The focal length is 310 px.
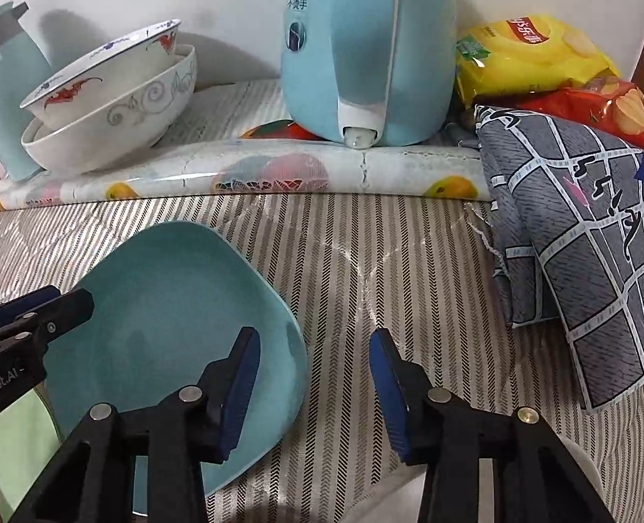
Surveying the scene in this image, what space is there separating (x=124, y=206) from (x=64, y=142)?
0.077 m

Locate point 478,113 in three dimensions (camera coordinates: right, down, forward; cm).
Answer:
(10.2, -9.4, 16.4)

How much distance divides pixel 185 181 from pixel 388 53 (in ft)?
0.506

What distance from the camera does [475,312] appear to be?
161 mm

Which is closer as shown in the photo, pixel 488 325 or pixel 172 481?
pixel 172 481

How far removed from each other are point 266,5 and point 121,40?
0.583 feet

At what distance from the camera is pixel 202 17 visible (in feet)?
0.801

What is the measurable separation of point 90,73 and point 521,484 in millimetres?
297

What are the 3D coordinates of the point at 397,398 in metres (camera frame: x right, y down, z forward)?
(0.022, 0.039, 0.079)

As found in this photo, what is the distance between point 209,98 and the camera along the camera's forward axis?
291 mm

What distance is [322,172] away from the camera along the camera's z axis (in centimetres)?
18.8

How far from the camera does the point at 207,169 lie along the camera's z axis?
194 millimetres

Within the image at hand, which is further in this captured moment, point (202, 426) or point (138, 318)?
point (138, 318)

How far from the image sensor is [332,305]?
0.168m

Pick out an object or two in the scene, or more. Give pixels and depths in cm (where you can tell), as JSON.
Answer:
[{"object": "grey checked cloth", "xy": [599, 237]}, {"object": "light blue electric kettle", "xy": [358, 27], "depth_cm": 10.5}]

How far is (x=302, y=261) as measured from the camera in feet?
0.600

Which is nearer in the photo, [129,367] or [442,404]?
[442,404]

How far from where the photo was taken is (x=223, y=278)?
15.7cm
